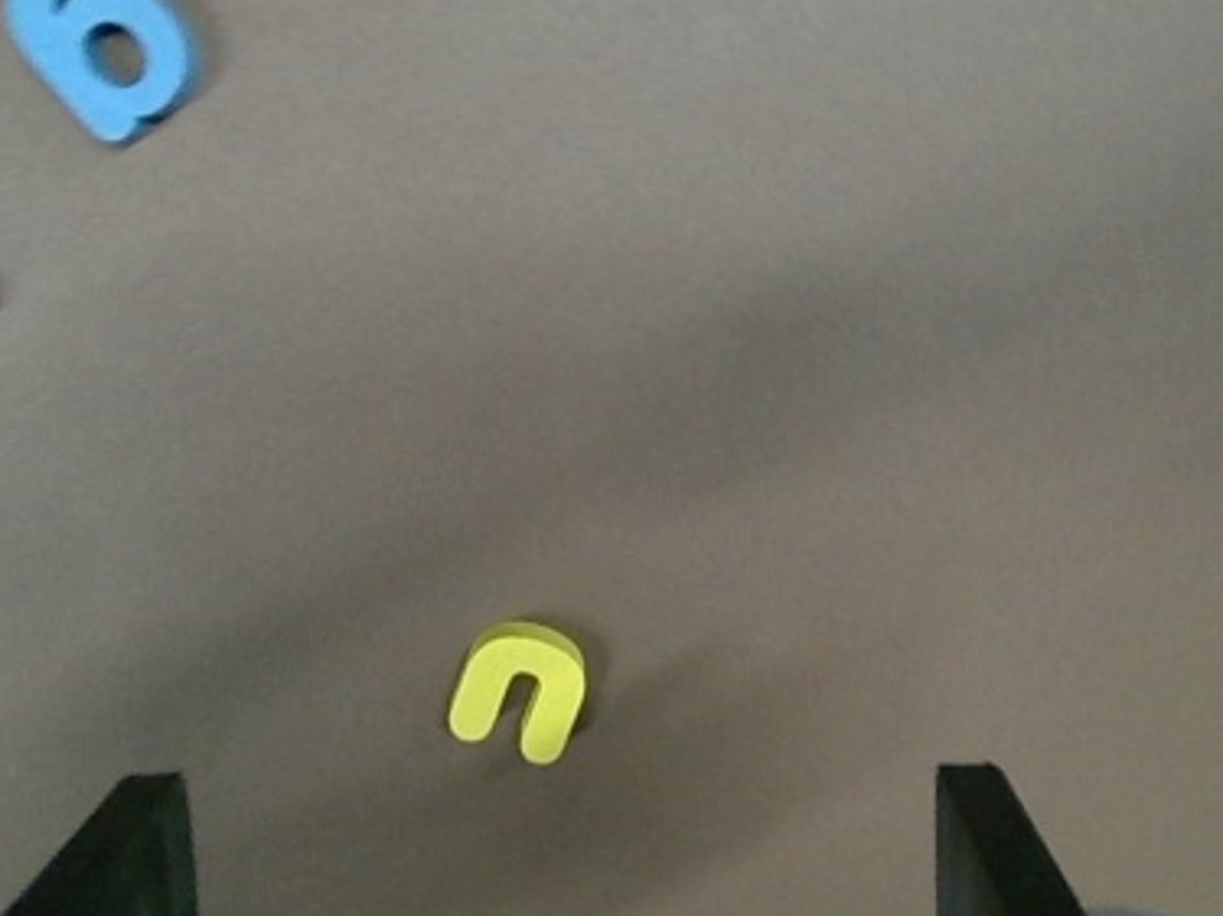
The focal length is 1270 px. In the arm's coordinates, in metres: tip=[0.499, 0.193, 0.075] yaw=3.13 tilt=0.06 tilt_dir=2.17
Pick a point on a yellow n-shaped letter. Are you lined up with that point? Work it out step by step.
Yellow n-shaped letter: at (516, 650)
Going straight down, the gripper lands at: (573, 567)
Gap right in the picture ≈ -0.011 m
Gap up in the picture ≈ -0.013 m
Picture right, in the arm's axes = (cos(yaw), sin(yaw)) = (cos(3.13), sin(3.13)) = (-1.000, 0.012)
Picture up, in the arm's axes = (-sin(yaw), cos(yaw)) = (-0.012, -1.000)
Move = gap right × picture right + gap up × picture up = -0.011 × (-1.000, 0.012) + (-0.013) × (-0.012, -1.000) = (0.011, 0.013) m
Target = tip + move = (0.499, 0.193) + (0.011, 0.013) = (0.510, 0.206) m
Distance to move = √(0.011² + 0.013²) = 0.017 m
Lined up (within 0.02 m)? 0.017 < 0.02, so yes
